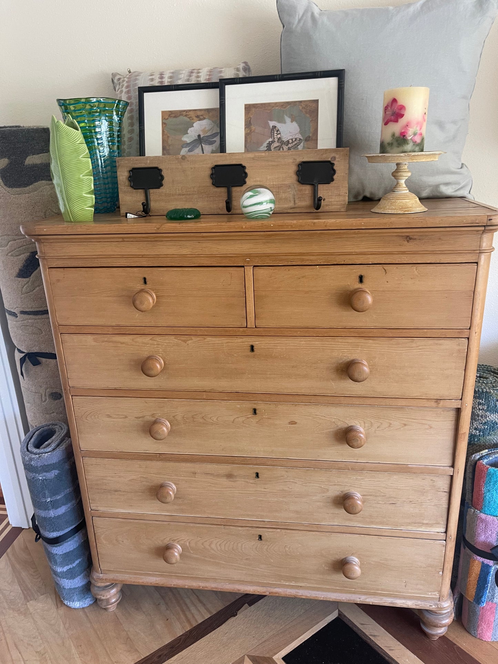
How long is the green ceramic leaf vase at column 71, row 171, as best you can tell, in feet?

0.8

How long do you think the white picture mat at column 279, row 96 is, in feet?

0.9

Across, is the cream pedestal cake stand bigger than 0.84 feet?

Nope.

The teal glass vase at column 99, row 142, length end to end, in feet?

1.0

